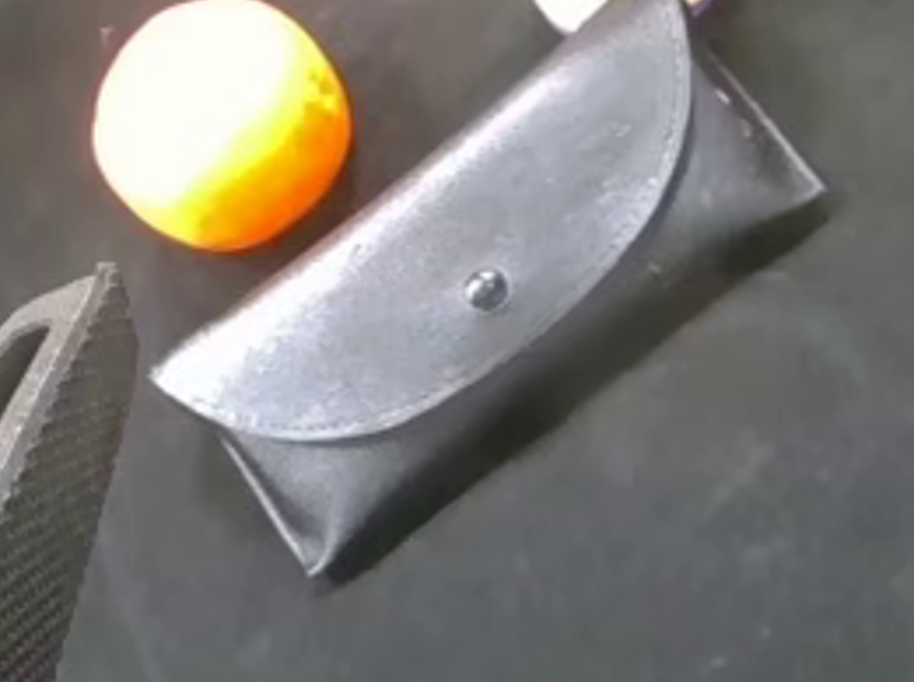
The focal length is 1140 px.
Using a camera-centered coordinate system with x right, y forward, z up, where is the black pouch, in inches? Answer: 1.5, 10.8, 1.8
